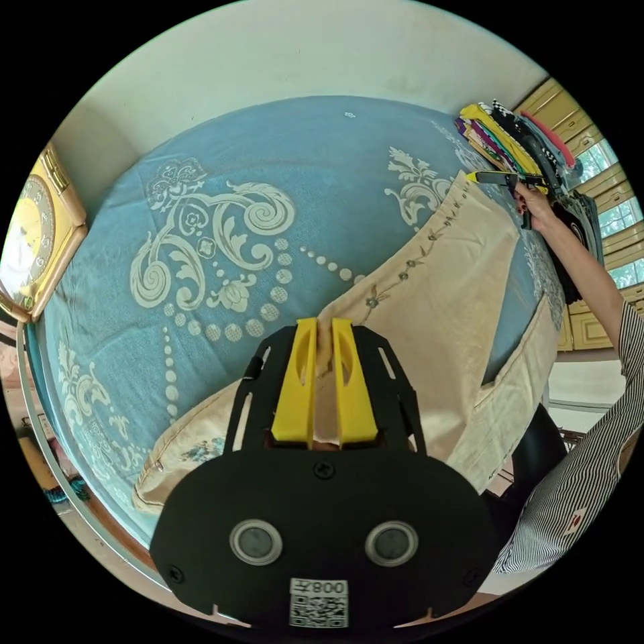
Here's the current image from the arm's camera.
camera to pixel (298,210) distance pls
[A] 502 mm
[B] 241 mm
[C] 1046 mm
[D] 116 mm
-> [B] 241 mm
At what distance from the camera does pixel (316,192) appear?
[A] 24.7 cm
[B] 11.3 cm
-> [A] 24.7 cm
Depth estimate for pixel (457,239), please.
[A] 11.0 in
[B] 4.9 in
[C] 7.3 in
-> [A] 11.0 in
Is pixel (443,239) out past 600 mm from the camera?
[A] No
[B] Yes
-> [A] No
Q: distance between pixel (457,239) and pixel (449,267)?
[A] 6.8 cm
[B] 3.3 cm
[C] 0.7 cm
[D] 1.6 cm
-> [A] 6.8 cm
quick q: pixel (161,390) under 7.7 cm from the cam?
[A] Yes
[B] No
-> [B] No
